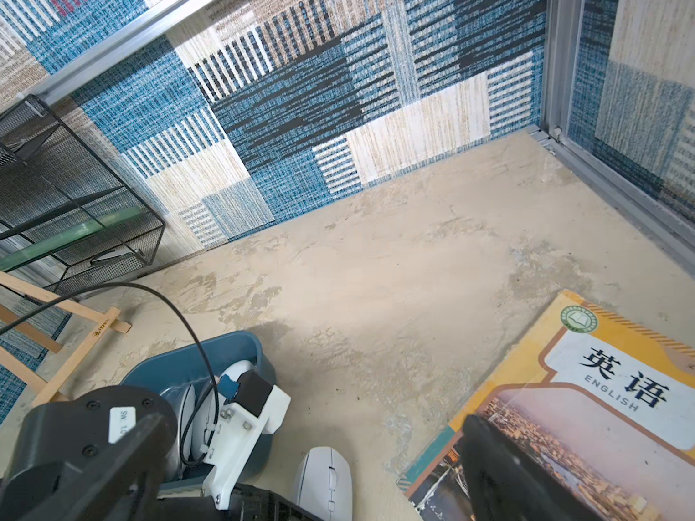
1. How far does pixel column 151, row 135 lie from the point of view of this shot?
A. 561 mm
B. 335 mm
A
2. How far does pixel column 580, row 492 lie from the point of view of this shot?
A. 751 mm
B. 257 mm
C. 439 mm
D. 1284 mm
B
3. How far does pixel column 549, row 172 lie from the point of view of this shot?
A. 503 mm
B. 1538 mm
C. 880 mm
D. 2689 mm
A
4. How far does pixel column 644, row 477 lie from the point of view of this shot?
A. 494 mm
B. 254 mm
B
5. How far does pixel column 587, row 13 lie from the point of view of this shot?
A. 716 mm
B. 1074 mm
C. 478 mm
C
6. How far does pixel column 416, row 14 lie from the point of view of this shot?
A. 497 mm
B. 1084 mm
A
